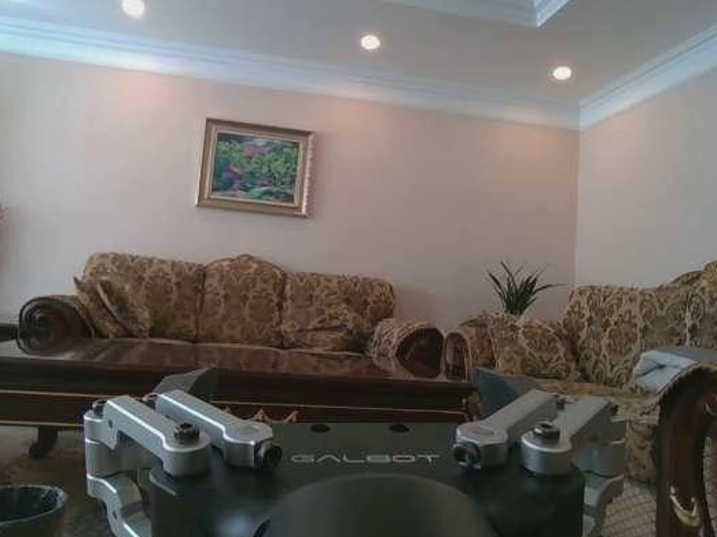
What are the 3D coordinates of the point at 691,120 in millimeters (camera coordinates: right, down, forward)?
(2046, -917, 3410)

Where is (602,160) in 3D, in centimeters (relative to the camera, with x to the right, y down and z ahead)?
(184.7, -82.8, 418.4)

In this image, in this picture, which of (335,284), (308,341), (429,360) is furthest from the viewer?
(335,284)

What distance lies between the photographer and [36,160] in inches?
136.53

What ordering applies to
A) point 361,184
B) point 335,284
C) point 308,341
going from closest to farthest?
1. point 308,341
2. point 335,284
3. point 361,184

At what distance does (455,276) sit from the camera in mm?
4120

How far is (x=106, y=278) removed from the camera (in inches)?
110.46

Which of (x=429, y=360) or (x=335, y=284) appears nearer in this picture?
(x=429, y=360)

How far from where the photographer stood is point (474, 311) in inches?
160.82

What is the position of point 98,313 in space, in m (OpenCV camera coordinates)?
(-1.401, 0.245, 2.804)

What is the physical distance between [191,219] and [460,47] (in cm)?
217.3

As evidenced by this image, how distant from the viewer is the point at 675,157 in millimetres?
3511

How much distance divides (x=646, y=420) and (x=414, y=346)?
1491mm

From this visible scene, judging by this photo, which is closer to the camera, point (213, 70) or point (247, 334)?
point (247, 334)

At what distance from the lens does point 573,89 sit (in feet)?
13.761

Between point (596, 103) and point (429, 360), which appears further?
point (596, 103)

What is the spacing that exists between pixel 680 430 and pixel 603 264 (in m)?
2.727

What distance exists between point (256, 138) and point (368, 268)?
49.35 inches

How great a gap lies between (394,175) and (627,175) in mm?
1634

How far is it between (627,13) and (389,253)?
2.081 m

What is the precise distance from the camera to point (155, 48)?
3672 mm

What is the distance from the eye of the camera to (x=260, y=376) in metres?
1.704

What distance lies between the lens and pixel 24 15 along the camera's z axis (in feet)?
11.147
